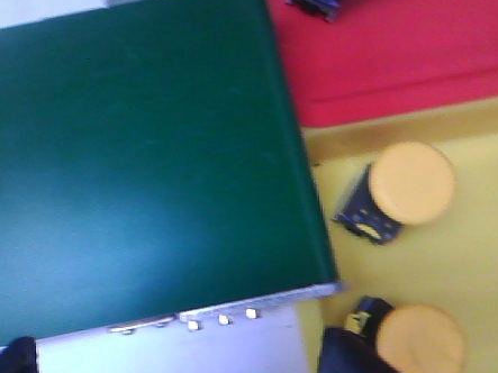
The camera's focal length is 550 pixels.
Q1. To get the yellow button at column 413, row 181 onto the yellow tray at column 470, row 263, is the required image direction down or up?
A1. Down

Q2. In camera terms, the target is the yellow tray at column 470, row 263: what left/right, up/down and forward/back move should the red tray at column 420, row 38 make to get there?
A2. Right: 2.1 cm, down: 13.5 cm and back: 1.7 cm

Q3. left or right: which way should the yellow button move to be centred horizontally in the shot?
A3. Left

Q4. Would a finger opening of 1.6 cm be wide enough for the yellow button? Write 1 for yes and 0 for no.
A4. 0

